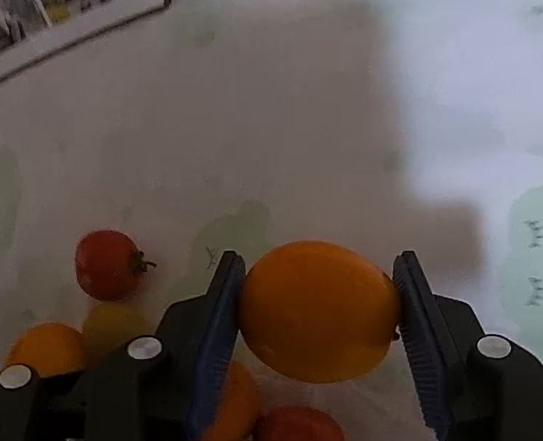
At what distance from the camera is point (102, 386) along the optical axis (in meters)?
0.071

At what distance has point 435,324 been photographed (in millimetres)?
85

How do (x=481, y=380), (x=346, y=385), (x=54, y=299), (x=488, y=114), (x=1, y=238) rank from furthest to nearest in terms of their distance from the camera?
(x=1, y=238) → (x=54, y=299) → (x=488, y=114) → (x=346, y=385) → (x=481, y=380)

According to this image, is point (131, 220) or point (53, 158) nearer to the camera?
point (131, 220)

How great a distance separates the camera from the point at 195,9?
241 mm

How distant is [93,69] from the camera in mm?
245

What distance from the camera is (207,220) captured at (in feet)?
0.601

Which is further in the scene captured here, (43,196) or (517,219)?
(43,196)

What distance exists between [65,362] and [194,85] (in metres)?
0.143

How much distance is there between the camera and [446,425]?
0.067 m

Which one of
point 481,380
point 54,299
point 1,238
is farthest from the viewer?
point 1,238

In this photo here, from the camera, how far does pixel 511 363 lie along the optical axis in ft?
0.229

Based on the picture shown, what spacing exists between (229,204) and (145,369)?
11.3 centimetres

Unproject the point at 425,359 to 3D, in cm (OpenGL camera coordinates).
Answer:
(3.0, -2.9, -8.5)

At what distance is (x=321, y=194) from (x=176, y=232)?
0.205 ft

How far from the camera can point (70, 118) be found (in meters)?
0.233

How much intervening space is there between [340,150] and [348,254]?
80mm

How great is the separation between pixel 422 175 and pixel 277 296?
89 millimetres

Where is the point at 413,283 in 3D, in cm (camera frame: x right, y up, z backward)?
(3.4, -1.6, -10.3)

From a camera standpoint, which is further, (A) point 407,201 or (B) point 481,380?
(A) point 407,201

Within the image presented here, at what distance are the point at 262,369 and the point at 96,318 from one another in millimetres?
64

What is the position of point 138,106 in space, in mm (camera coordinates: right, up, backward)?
(-70, 57, -220)

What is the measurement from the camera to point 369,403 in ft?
0.458
